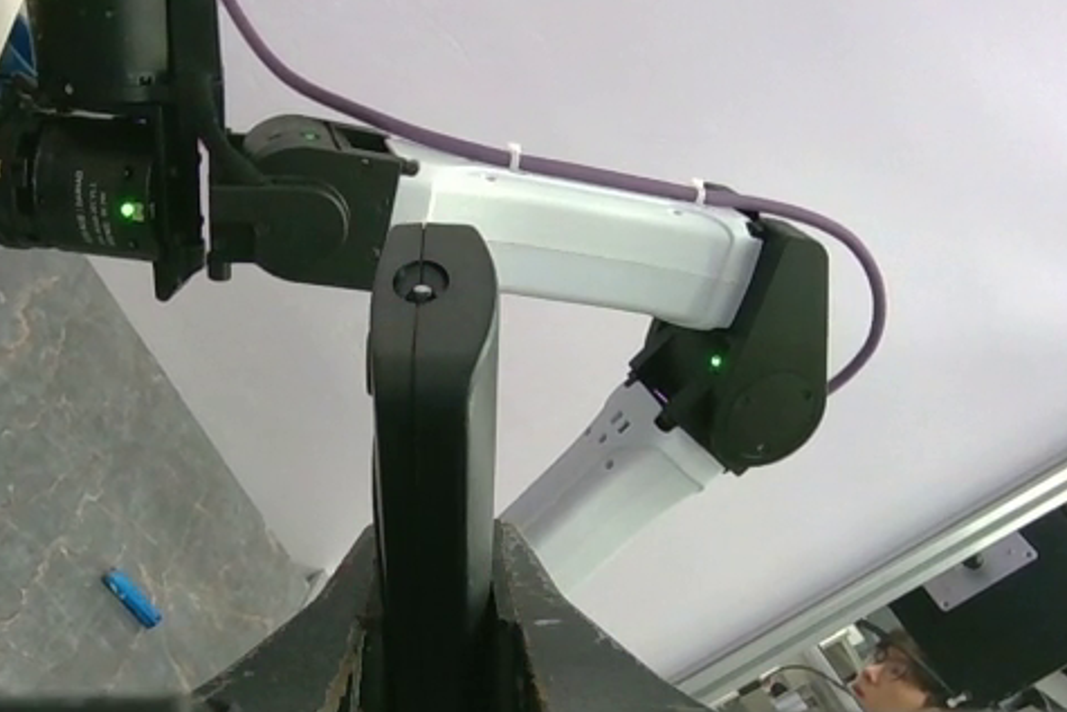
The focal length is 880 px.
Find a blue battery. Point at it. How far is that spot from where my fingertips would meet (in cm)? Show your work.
Where the fingertips would meet: at (442, 546), depth ≈ 14.9 cm
Blue battery: at (115, 580), depth ≈ 51.8 cm
Ahead = object depth - fingertip depth = 51.8 - 14.9 = 36.9 cm
Right of the fingertips ≈ -19.9 cm
Down from the fingertips ≈ 6.9 cm
Straight-line distance = √(ahead² + right² + down²) = √(36.9² + (-19.9)² + 6.9²) = 42.5 cm
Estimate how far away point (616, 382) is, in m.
0.83
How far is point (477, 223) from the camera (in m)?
0.39
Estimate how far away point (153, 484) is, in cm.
64.6
